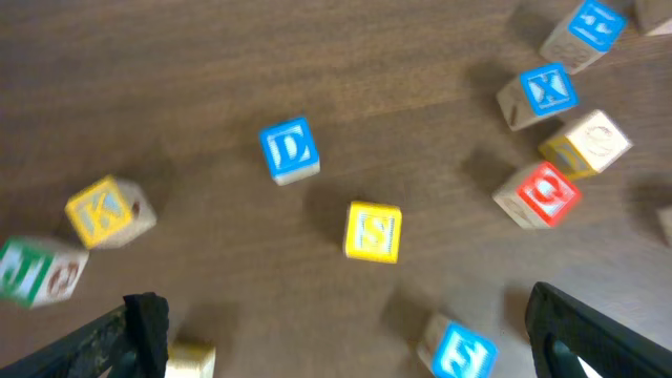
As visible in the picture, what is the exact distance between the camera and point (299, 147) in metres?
0.215

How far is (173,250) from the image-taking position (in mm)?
236

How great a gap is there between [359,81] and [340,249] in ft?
0.413

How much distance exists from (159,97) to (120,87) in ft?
0.099

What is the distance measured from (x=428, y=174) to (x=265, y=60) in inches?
5.90

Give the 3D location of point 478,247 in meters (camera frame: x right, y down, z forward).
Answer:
(0.100, 0.041, 0.242)

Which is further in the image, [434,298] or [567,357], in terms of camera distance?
[434,298]

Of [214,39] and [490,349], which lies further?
[214,39]

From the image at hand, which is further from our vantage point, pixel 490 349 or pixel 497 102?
pixel 497 102

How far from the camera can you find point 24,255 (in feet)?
0.658

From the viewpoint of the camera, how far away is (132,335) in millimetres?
75

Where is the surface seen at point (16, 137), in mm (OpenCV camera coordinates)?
(-232, -38, 244)

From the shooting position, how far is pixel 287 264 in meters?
0.236

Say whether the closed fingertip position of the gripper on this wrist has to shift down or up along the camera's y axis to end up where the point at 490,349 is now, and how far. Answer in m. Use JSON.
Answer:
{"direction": "down", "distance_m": 0.059}

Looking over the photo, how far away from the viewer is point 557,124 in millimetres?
257

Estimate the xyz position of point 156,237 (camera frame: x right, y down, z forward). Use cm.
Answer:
(-12.6, 3.4, 23.7)

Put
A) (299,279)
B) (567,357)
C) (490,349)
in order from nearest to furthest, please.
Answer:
(567,357) → (490,349) → (299,279)

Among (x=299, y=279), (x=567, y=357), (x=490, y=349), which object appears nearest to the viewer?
(x=567, y=357)

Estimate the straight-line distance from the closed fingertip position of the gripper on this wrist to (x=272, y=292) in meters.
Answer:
0.149

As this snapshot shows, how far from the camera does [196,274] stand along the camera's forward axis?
234mm

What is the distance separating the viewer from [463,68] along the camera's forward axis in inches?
10.30

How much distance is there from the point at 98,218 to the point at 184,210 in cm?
5.1

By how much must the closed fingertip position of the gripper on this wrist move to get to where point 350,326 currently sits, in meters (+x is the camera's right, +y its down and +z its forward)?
(0.010, 0.059, 0.136)

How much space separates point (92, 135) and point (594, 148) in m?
0.347

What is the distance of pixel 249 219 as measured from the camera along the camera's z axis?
24.0 cm

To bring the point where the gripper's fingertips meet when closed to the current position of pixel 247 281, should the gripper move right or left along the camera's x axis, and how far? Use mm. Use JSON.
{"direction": "left", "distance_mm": 61}

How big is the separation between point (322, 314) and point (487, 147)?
0.170m
